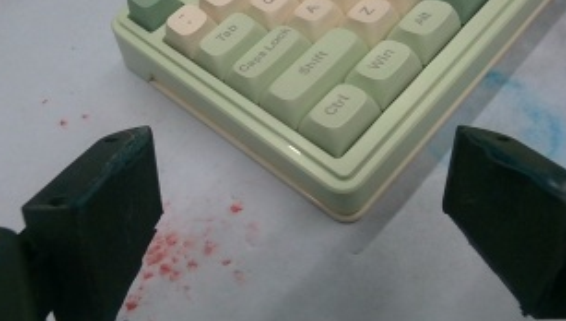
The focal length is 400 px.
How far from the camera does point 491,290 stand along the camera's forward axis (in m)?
0.117

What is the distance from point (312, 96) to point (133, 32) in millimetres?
92

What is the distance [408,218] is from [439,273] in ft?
0.067

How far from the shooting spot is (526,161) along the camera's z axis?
8.1 centimetres

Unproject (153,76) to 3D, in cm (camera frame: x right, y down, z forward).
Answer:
(-6.0, -3.9, 18.8)

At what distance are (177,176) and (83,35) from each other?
0.128m

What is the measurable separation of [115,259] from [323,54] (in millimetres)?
97

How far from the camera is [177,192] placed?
16.2 cm

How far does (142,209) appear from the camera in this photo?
3.73 inches

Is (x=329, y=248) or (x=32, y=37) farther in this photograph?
(x=32, y=37)

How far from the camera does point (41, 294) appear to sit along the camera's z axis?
0.069 metres

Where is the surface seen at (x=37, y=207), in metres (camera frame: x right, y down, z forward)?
(-0.043, 0.008, 0.069)

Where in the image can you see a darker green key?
(150, 0)

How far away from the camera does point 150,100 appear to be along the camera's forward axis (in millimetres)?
194

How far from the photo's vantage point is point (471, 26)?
144 mm

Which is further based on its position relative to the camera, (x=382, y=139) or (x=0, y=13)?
(x=0, y=13)

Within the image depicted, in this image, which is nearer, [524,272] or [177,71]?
[524,272]

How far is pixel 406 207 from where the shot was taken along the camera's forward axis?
0.448 ft
